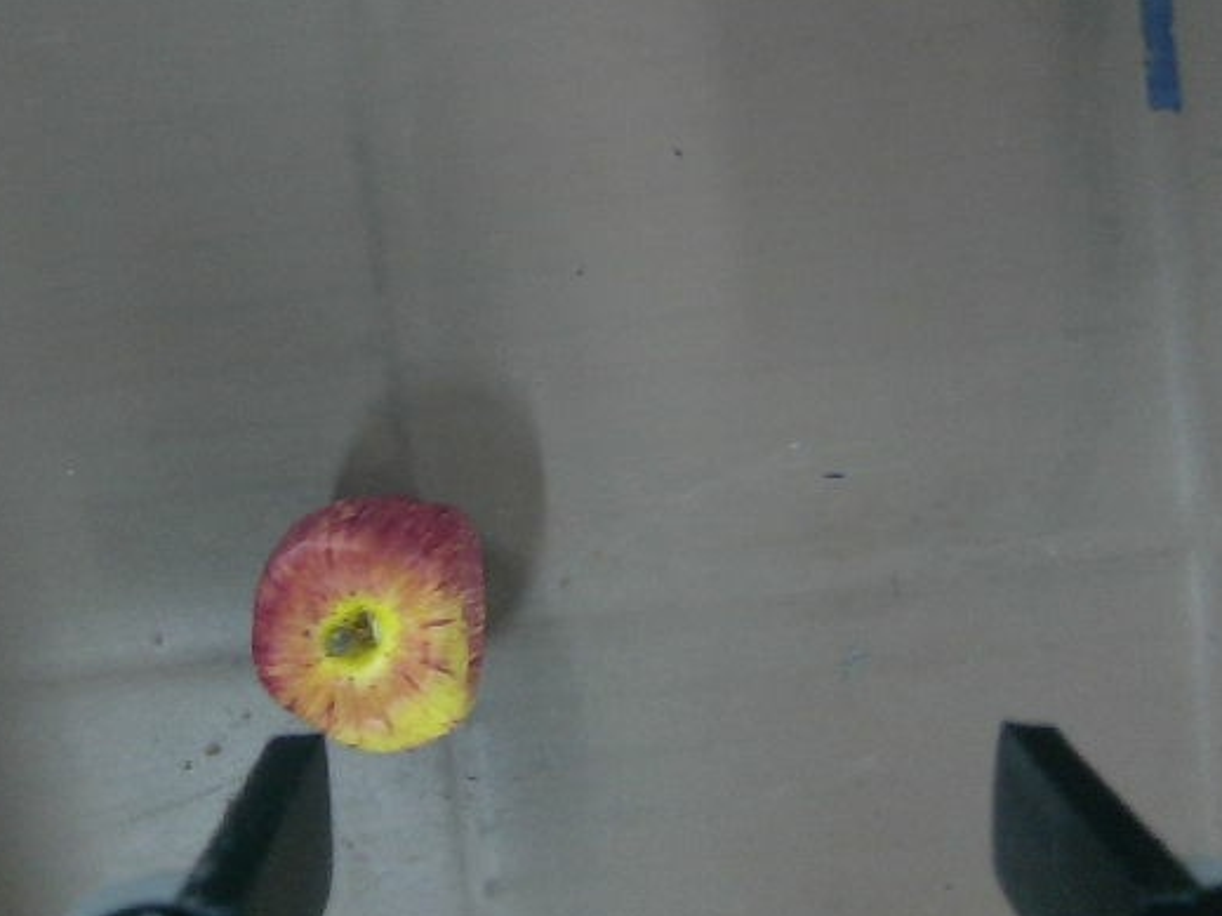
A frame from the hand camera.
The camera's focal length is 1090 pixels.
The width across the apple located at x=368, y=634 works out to 6.2 cm.
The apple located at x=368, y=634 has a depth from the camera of 29.6 cm.
